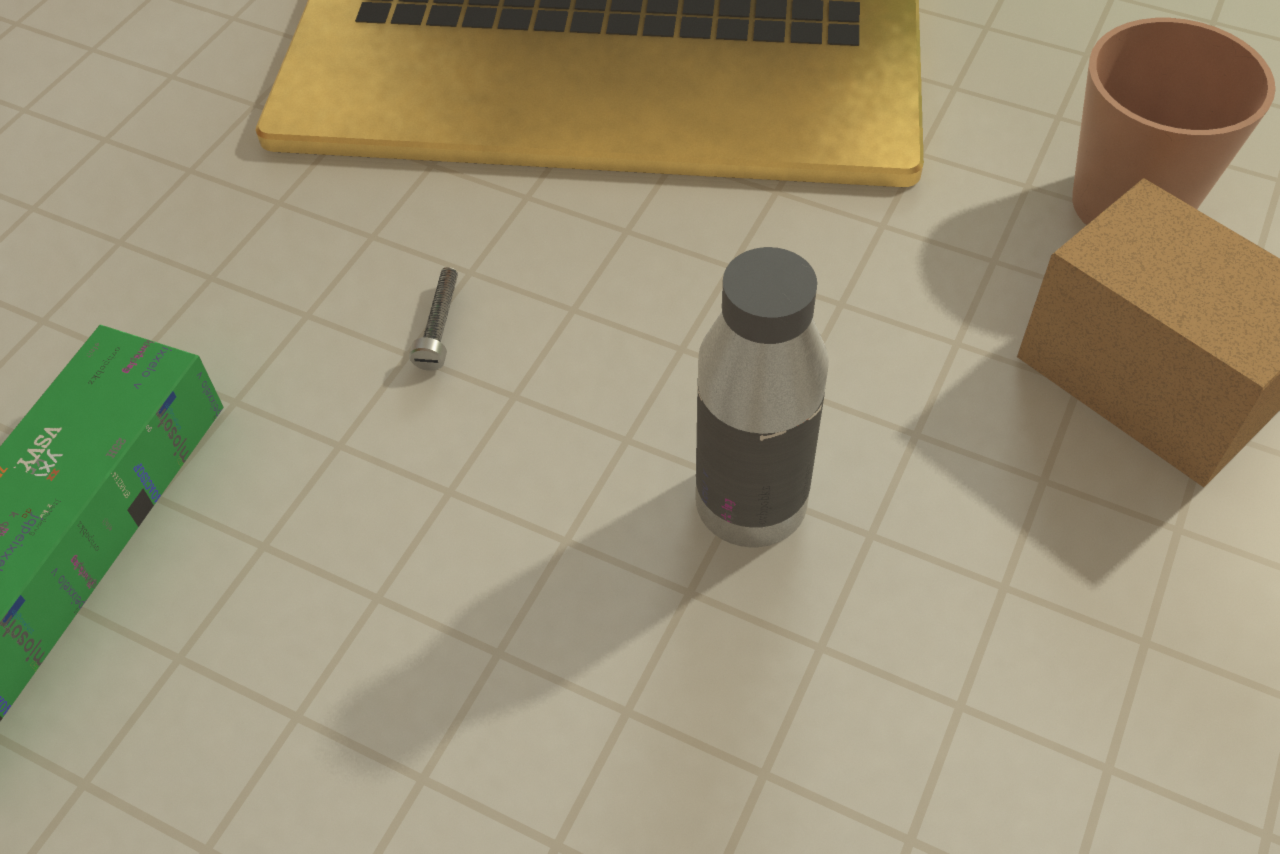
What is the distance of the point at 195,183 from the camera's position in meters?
0.628

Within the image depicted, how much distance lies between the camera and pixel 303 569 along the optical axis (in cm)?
50.1

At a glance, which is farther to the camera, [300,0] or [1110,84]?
[300,0]

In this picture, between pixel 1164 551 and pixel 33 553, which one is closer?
pixel 33 553

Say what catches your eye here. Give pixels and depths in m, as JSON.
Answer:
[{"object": "bottle", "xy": [760, 400], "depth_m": 0.427}, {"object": "box", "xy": [1163, 329], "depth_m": 0.479}]

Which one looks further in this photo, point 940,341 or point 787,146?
point 787,146

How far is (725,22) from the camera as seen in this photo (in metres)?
0.670

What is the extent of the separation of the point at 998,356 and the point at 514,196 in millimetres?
237

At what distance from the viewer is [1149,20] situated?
1.849 feet

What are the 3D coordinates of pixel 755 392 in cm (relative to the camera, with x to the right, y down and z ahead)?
(3.8, -1.1, 42.5)

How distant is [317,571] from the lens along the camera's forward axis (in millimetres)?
500

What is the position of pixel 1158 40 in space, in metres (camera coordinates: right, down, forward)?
(0.229, -0.170, 0.569)

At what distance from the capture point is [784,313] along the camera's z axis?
0.402 m

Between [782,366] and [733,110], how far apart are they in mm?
251

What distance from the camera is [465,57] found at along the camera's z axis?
660mm

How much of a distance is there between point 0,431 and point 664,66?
1.160 ft

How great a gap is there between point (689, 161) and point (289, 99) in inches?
8.05

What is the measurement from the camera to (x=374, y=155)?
0.632 meters
